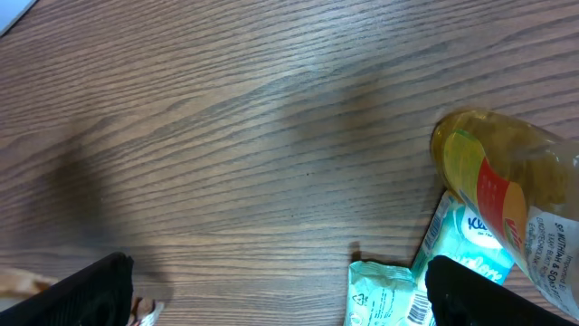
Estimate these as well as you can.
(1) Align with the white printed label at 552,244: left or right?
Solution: Right
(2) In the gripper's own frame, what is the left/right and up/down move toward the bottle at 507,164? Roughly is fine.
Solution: Right by 9 centimetres; up by 2 centimetres
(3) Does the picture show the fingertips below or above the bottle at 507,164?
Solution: Below
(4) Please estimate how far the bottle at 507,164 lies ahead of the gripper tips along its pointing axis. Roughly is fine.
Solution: About 4 centimetres
